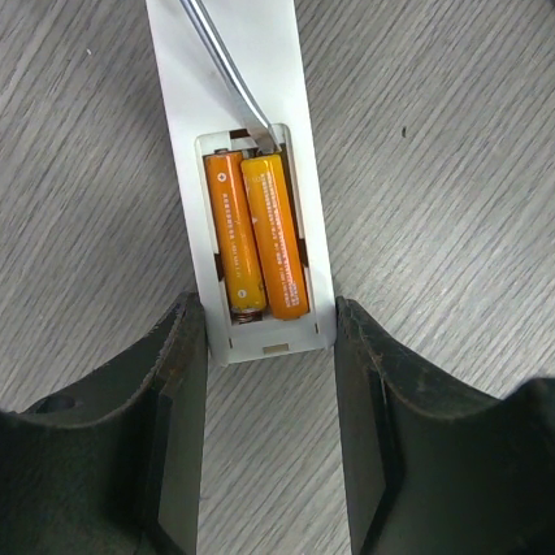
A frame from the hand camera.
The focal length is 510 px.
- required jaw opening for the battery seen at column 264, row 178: 1.0 centimeters
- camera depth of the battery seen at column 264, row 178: 12.6 centimeters
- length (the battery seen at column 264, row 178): 4.3 centimeters
